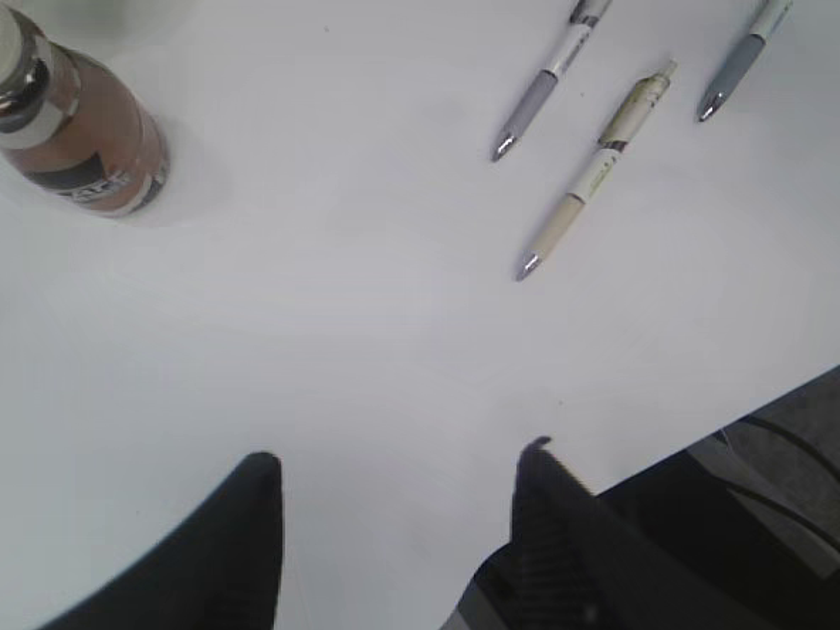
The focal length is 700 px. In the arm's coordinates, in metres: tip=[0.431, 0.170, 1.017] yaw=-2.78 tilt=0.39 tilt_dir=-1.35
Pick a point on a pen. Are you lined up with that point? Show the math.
Pen: pixel (651, 88)
Where the gripper would land: (366, 386)
Error right in the image ≈ 0.155 m
Error up in the image ≈ 0.164 m
Image right, in the arm's axes = (cos(yaw), sin(yaw)) = (cos(-2.78), sin(-2.78)) = (-0.935, -0.354)
Image up, in the arm's axes = (-sin(yaw), cos(yaw)) = (0.354, -0.935)
Move = error right × image right + error up × image up = 0.155 × (-0.935, -0.354) + 0.164 × (0.354, -0.935) = (-0.087, -0.208) m
New position = tip + move = (0.431, 0.170) + (-0.087, -0.208) = (0.344, -0.038) m
Length of the move = √((-0.087)² + (-0.208)²) = 0.225 m
Lined up (within 0.02 m)? 0.225 ≥ 0.02, so no
